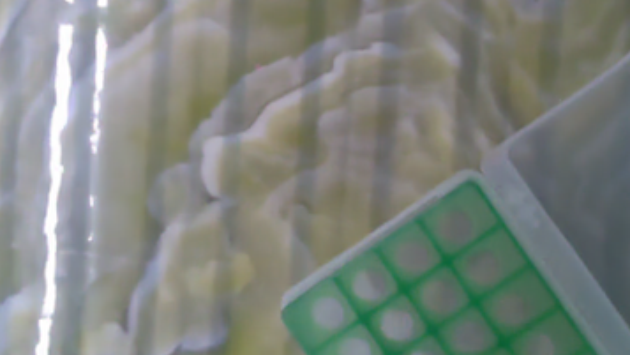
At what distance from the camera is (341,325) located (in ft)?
0.905

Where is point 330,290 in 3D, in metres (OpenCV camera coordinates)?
(0.006, 0.039, 0.276)

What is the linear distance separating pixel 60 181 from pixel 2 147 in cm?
3.6

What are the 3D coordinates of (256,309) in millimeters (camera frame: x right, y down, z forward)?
(-30, 69, 425)

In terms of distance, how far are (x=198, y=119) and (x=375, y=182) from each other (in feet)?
0.322

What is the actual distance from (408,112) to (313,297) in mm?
152

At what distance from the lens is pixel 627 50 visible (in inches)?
14.90

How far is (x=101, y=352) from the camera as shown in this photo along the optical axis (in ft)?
1.457

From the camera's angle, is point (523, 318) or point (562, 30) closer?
point (523, 318)

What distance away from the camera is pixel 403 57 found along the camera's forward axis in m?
0.400

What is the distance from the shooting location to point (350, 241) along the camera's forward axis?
412 mm

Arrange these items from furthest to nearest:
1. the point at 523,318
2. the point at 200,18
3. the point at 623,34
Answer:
the point at 200,18
the point at 623,34
the point at 523,318

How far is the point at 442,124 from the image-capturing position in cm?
39.9

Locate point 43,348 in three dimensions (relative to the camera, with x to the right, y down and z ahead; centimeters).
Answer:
(-14.5, 9.2, 45.0)

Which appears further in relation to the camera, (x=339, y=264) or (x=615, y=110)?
(x=615, y=110)

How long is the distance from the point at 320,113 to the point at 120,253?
13.0cm

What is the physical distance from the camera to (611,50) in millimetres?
380

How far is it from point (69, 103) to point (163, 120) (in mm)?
51

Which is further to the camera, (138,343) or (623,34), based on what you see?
(138,343)

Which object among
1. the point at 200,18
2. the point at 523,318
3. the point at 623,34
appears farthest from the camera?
the point at 200,18

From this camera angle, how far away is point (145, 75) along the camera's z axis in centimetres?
42.7

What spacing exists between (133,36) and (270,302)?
15.7 centimetres

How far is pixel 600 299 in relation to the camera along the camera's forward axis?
0.270 m
